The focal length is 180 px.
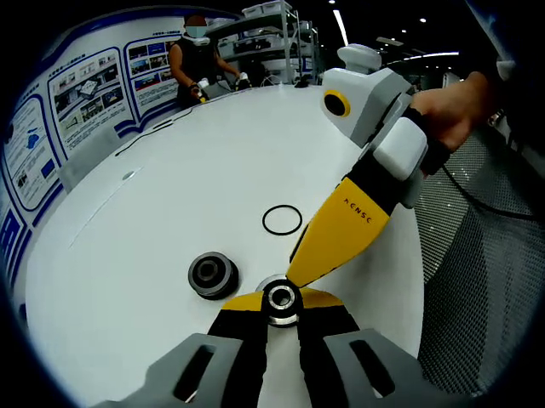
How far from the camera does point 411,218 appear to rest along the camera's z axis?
0.181m

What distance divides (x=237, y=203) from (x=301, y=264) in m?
0.153

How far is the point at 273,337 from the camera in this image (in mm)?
112

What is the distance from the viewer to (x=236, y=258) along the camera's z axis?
0.169m

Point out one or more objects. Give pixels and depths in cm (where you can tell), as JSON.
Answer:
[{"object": "metal wheel", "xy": [281, 299], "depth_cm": 13.1}, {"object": "person", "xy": [197, 51]}]

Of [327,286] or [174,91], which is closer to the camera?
[327,286]

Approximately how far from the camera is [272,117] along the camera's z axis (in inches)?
19.94

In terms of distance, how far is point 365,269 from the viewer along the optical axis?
146 mm

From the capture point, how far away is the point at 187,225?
0.206 m

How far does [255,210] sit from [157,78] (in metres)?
2.532

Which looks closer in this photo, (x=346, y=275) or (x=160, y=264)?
(x=346, y=275)

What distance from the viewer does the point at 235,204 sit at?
22.7 cm

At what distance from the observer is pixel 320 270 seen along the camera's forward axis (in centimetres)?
8.9

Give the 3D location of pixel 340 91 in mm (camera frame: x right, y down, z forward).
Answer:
(51, -95, 118)

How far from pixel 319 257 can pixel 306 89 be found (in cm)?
127.4

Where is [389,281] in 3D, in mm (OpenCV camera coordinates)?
(102, 67, 132)

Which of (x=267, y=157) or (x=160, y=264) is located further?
(x=267, y=157)

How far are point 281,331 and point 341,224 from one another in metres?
0.097
